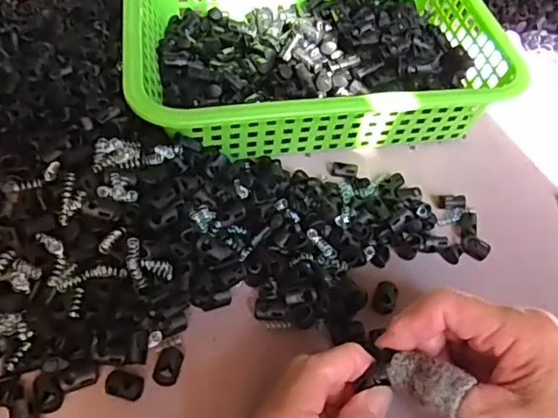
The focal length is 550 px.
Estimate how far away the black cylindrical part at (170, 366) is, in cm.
32.0
